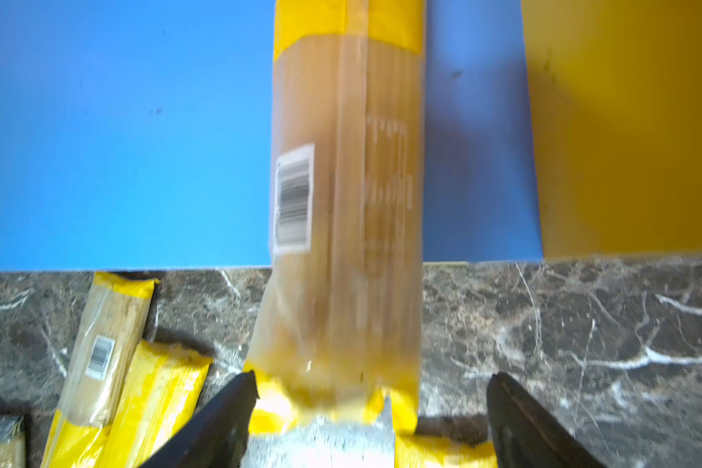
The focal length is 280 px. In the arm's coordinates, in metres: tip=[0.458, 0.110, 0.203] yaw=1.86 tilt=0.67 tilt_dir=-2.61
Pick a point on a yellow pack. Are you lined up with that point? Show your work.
Yellow pack: pixel (168, 370)
Where the gripper would land if it went straight down: (373, 379)
Gap right in the picture ≈ -0.239 m
Gap up in the picture ≈ -0.051 m, ignoring height (the point only appears above the landing spot because of the viewpoint)
Picture right, in the arm's axes = (cos(yaw), sin(yaw)) = (cos(1.86), sin(1.86)) = (-0.285, 0.958)
Picture up, in the arm's axes = (-sin(yaw), cos(yaw)) = (-0.958, -0.285)
Move = gap right × picture right + gap up × picture up = -0.239 × (-0.285, 0.958) + (-0.051) × (-0.958, -0.285) = (0.117, -0.214) m
New position = tip + move = (0.458, 0.110) + (0.117, -0.214) = (0.575, -0.104) m
Distance to move = √(0.117² + (-0.214)²) = 0.244 m
Lined up (within 0.02 m)? 0.244 ≥ 0.02, so no
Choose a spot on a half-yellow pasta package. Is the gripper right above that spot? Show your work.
Half-yellow pasta package: pixel (327, 30)
Where the gripper would land if it went straight down: (373, 379)
Gap right in the picture ≈ -0.017 m
Gap up in the picture ≈ 0.126 m
Picture right, in the arm's axes = (cos(yaw), sin(yaw)) = (cos(1.86), sin(1.86)) = (-0.285, 0.958)
Picture up, in the arm's axes = (-sin(yaw), cos(yaw)) = (-0.958, -0.285)
Move = gap right × picture right + gap up × picture up = -0.017 × (-0.285, 0.958) + 0.126 × (-0.958, -0.285) = (-0.116, -0.052) m
New position = tip + move = (0.458, 0.110) + (-0.116, -0.052) = (0.342, 0.058) m
Distance to move = √((-0.116)² + (-0.052)²) = 0.127 m
Lined up (within 0.02 m)? 0.127 ≥ 0.02, so no
